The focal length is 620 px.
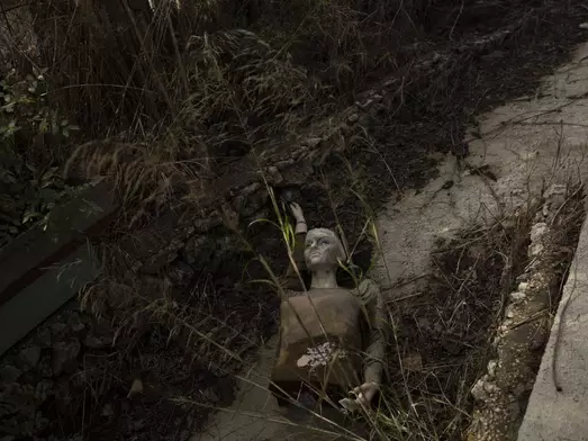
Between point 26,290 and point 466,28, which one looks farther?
point 466,28

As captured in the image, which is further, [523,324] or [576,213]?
[576,213]

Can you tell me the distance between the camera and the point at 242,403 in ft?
8.61

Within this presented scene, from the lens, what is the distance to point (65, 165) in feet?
8.89

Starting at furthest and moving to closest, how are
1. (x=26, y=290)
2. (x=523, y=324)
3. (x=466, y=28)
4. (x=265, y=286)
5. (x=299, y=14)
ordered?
(x=466, y=28) > (x=299, y=14) > (x=265, y=286) > (x=26, y=290) > (x=523, y=324)

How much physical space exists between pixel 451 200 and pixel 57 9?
2228mm

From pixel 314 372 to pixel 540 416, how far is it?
0.78 m

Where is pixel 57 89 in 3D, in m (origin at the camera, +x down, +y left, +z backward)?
(-0.61, 1.10, -2.90)

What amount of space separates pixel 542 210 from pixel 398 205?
838 mm

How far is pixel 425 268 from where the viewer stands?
2952 millimetres

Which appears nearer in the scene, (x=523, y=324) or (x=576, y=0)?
(x=523, y=324)

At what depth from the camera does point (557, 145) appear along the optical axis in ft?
11.0

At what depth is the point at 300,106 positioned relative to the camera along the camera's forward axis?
3.72 m

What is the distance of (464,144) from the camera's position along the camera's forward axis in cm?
368

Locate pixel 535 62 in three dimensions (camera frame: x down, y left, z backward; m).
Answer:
(-1.12, -1.71, -4.33)

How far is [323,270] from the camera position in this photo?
2731 millimetres

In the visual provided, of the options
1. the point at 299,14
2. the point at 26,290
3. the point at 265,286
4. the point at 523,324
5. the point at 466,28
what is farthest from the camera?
the point at 466,28

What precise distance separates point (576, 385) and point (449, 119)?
2.39 m

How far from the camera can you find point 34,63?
9.81ft

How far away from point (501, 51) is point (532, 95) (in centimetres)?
67

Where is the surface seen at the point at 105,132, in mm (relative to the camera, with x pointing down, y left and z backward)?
(-450, 962, -3156)

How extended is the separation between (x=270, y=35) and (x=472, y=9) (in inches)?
78.1

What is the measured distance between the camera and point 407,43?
4.39 meters
